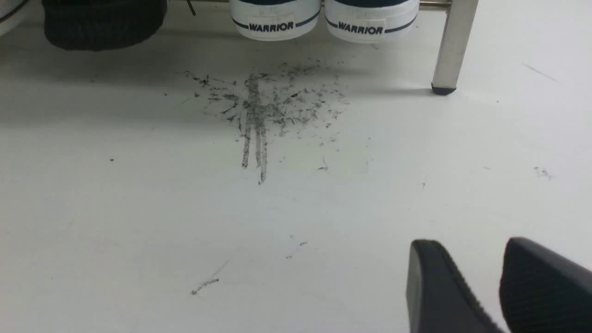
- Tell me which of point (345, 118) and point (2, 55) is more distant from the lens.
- point (2, 55)
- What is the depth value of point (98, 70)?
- approximately 0.424 metres
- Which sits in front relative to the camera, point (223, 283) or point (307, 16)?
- point (223, 283)
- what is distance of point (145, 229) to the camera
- approximately 0.276 metres
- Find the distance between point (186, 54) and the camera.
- approximately 0.444 metres
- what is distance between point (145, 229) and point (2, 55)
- approximately 0.323 metres
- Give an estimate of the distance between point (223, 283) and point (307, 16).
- approximately 0.199 metres
